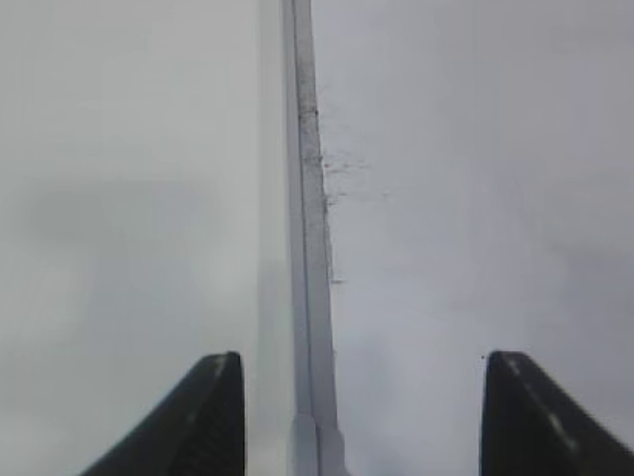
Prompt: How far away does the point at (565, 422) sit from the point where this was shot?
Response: approximately 9.3 centimeters

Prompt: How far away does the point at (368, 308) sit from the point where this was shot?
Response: approximately 34.8 centimeters

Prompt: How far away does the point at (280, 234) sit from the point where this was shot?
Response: approximately 37.2 centimeters

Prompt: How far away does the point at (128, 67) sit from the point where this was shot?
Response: approximately 43.7 centimeters

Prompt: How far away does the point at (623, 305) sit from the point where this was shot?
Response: approximately 35.1 centimeters

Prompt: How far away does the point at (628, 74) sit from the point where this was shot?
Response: approximately 44.1 centimeters

